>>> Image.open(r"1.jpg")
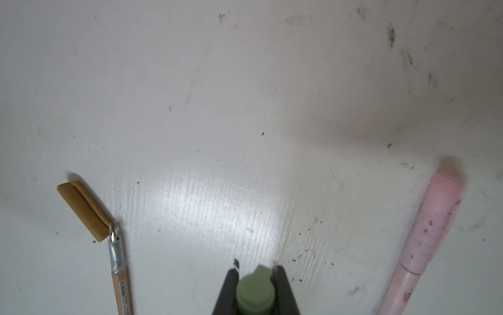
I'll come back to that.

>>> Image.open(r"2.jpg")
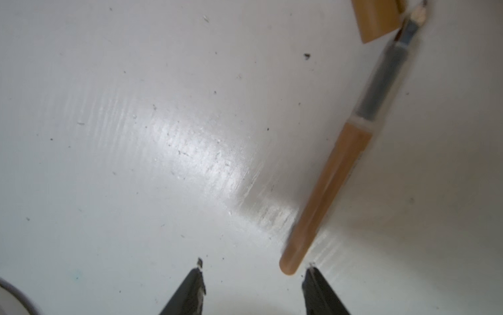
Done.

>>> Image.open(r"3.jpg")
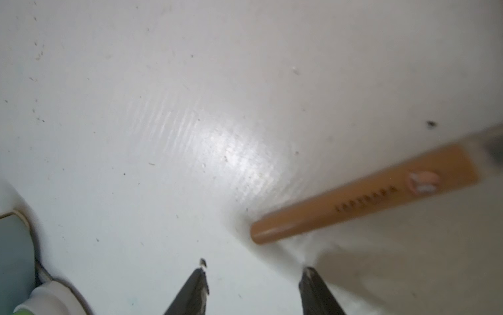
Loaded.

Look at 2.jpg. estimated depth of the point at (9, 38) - 4.7 inches
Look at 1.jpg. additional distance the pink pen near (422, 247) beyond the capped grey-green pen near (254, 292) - 2.1 inches
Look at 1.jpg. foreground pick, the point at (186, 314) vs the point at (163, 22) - the point at (163, 22)
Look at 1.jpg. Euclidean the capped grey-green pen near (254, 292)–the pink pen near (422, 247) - 4.4 inches
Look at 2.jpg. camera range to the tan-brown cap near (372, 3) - 3.0 inches
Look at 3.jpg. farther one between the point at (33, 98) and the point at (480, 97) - the point at (33, 98)
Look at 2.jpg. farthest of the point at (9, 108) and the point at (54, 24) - the point at (9, 108)
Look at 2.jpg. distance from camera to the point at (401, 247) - 4.4 inches
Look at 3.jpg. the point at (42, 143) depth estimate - 6.6 inches
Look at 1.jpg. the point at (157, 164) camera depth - 6.9 inches
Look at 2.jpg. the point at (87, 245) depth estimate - 6.1 inches
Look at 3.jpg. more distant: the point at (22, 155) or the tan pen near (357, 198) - the point at (22, 155)
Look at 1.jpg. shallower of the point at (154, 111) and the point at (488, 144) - the point at (488, 144)
